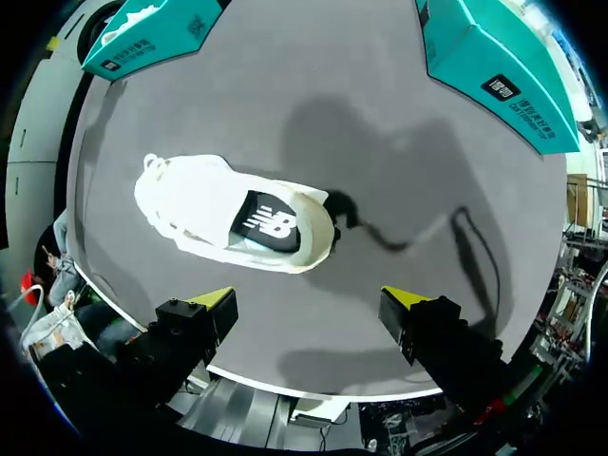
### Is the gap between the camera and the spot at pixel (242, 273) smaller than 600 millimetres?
Yes.

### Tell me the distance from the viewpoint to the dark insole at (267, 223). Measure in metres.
About 0.218 metres.

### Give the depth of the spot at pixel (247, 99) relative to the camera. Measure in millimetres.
About 241 millimetres.

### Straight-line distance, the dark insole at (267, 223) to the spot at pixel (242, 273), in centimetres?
About 10.3 centimetres.

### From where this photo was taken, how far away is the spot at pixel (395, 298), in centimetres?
About 9.2 centimetres.

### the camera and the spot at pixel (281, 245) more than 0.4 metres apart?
No.

